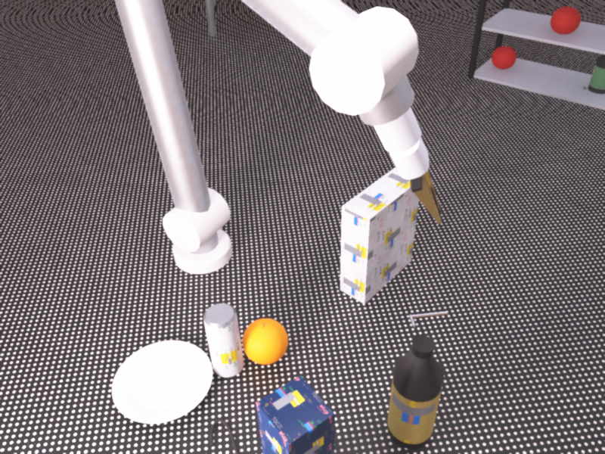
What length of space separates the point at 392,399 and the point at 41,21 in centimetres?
236.6

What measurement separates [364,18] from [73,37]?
2000 millimetres

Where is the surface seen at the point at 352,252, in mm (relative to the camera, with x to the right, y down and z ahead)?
(91, 47, 1037)

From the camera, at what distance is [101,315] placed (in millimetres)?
1087

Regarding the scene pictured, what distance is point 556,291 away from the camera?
43.41 inches

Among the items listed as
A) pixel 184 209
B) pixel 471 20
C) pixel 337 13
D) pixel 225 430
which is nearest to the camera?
pixel 337 13

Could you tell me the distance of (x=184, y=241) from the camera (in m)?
1.130

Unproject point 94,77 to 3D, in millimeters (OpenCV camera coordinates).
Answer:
(-729, -522, 1971)

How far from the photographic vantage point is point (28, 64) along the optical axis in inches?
81.82

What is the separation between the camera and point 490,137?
1.575 m

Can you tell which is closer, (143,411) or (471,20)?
(143,411)

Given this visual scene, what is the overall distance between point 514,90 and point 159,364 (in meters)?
1.408

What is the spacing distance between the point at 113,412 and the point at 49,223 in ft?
1.910

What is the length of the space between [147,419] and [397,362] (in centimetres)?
40.4

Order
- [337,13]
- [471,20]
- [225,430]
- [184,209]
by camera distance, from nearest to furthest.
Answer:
[337,13] < [225,430] < [184,209] < [471,20]

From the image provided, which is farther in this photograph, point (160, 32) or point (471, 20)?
point (471, 20)

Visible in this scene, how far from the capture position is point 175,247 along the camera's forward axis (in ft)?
3.884

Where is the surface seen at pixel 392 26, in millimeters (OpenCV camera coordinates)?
(102, -228, 639)

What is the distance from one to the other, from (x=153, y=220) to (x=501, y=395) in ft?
2.734

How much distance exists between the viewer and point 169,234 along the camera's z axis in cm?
114.3

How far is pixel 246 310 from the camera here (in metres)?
1.086

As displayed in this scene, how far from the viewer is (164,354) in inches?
39.14

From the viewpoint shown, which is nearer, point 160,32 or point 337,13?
point 337,13
